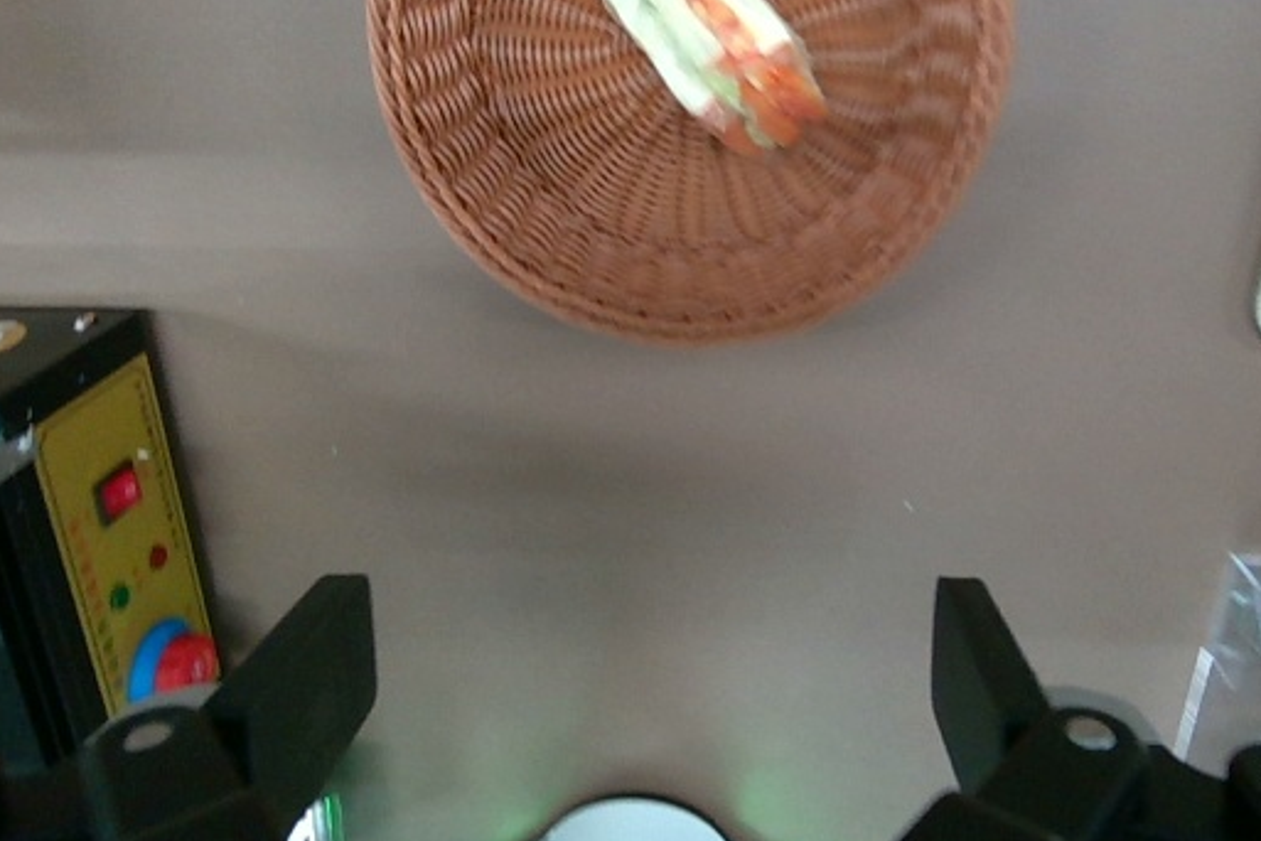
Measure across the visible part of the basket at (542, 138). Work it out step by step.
True size ~ 28.9 cm
Opposite edges: (369, 14), (1011, 14)
Size in pixels = 1011 - 369 = 642 px
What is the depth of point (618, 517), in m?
0.586
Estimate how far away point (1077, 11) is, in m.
0.474
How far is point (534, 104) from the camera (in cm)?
48.7
